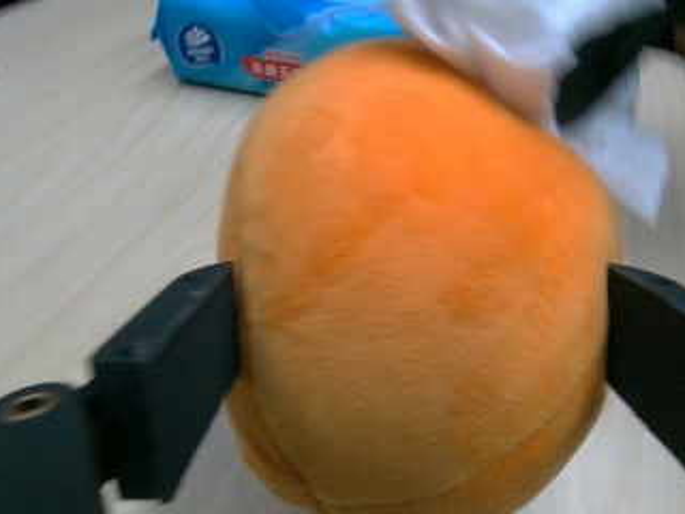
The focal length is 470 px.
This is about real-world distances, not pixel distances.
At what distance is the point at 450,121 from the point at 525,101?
0.069 ft

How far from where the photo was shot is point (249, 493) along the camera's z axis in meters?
0.15

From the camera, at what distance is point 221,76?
0.32 m

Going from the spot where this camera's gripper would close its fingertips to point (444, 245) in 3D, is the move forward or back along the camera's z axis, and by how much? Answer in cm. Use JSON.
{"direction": "back", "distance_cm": 4.0}

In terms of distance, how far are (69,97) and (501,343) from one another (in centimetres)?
36.4

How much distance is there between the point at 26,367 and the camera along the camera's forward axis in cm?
18.8

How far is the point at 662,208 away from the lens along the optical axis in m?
0.24

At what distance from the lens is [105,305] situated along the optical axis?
20.8 cm

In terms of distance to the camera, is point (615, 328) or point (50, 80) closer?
point (615, 328)

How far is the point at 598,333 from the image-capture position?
0.264 ft

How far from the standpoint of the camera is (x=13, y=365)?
0.621 ft

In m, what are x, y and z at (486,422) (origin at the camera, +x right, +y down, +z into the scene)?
(0.022, 0.026, 0.070)

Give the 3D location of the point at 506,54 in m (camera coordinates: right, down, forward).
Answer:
(0.036, -0.045, 0.100)

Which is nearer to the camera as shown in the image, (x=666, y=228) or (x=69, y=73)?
(x=666, y=228)

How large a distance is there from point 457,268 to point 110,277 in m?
0.19

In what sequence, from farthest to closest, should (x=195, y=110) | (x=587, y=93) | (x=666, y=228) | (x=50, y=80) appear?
(x=50, y=80), (x=195, y=110), (x=666, y=228), (x=587, y=93)

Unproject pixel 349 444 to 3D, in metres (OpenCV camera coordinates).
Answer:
(0.001, 0.029, 0.072)

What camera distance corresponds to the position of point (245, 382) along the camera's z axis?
0.09m

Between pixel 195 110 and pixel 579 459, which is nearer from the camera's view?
pixel 579 459

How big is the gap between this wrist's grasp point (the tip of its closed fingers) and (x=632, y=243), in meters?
0.17

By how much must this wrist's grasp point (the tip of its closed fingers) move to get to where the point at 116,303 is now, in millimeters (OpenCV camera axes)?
(-115, 12, 96)

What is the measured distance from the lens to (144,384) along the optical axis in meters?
0.06

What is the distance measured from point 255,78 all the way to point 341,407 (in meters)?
0.29

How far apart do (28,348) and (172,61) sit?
22.2 cm

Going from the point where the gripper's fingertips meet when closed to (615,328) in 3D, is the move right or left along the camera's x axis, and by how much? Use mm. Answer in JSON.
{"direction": "right", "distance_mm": 32}

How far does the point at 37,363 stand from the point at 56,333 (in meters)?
0.01

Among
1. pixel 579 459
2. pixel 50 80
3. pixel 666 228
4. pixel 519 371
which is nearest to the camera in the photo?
pixel 519 371
